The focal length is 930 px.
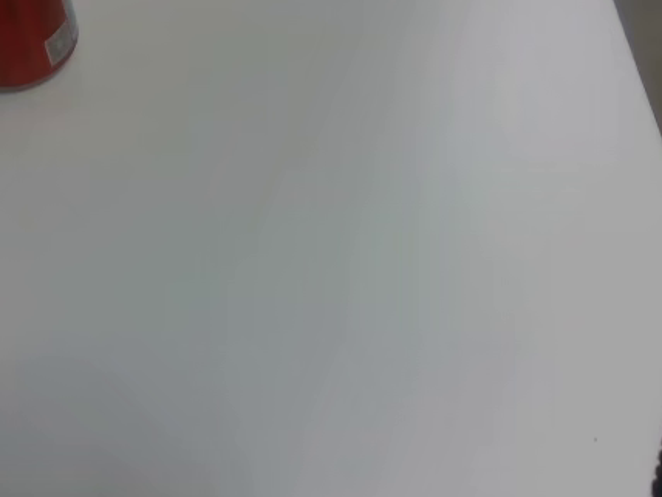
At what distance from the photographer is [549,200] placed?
1.393ft

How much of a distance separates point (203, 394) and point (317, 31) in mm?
200

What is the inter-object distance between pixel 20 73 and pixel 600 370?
0.947 feet

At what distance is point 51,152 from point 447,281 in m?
0.188

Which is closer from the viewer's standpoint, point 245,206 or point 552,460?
point 552,460

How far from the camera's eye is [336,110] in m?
0.444

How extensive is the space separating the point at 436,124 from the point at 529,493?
0.571ft

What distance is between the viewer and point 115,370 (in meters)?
0.370

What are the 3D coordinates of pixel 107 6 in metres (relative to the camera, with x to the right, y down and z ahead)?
(-0.114, -0.123, 0.469)

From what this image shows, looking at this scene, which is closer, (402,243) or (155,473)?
(155,473)

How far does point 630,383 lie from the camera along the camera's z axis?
0.382m

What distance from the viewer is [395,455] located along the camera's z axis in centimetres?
36.0

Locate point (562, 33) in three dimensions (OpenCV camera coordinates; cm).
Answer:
(11.7, -10.9, 47.7)

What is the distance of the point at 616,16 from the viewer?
0.486 m

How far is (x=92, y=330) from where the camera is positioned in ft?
1.241

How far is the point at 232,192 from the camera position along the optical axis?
41.6cm

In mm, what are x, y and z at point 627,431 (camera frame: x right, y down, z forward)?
(114, 70, 372)

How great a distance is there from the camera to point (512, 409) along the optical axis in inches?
14.68

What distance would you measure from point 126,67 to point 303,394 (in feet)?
0.620

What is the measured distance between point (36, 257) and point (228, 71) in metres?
0.132
